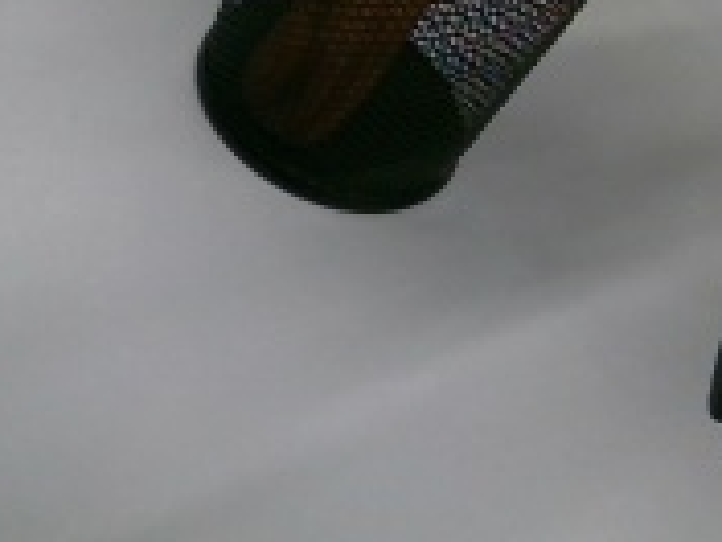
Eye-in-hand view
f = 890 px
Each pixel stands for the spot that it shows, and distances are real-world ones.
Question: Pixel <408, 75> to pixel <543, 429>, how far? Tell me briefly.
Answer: From pixel <408, 75> to pixel <543, 429> it is 94 millimetres.

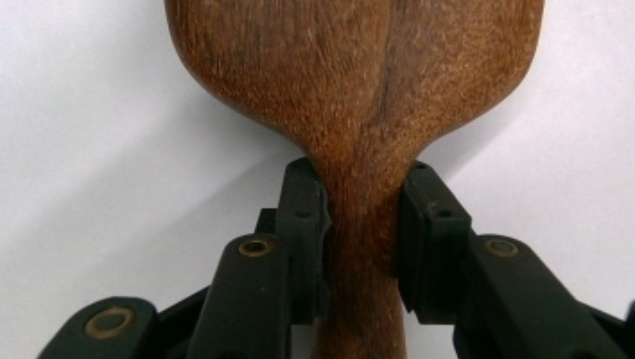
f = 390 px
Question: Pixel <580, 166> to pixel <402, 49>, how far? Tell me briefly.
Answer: From pixel <580, 166> to pixel <402, 49> it is 90 millimetres.

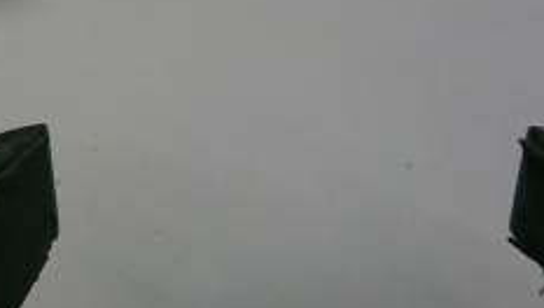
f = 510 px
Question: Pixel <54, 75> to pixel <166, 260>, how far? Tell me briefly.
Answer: From pixel <54, 75> to pixel <166, 260> it is 100 millimetres.

